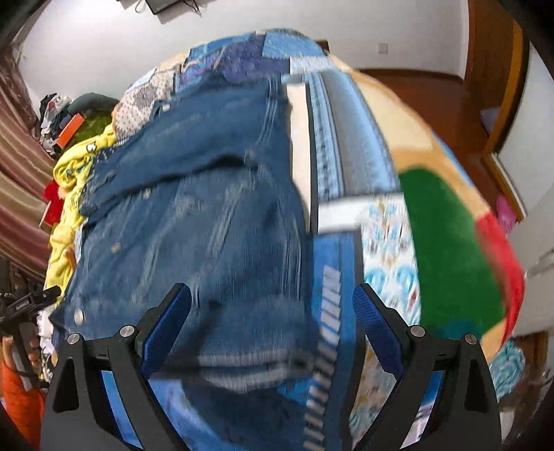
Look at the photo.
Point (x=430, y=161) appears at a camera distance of 0.184 m.
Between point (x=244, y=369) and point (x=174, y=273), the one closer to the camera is point (x=244, y=369).
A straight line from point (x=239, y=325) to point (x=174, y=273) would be 0.074 m long.
